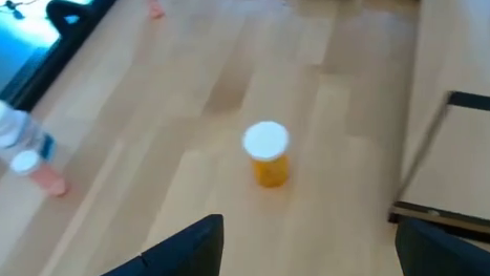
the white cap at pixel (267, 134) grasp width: 1.8 inches
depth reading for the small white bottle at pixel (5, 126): 14.1 inches
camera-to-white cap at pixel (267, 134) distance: 13.4 inches
